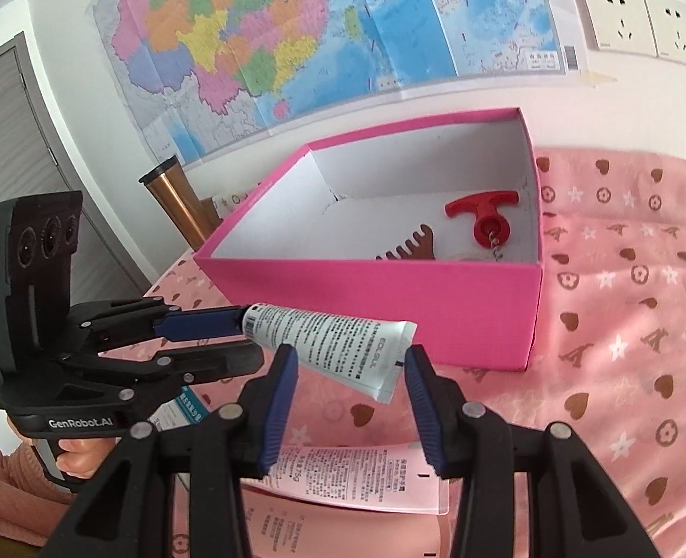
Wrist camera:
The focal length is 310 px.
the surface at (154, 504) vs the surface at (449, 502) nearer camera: the surface at (154, 504)
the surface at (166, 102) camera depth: 519 millimetres
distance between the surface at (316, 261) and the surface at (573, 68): 345 millimetres
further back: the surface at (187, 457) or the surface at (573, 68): the surface at (573, 68)
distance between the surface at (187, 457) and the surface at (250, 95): 518 millimetres
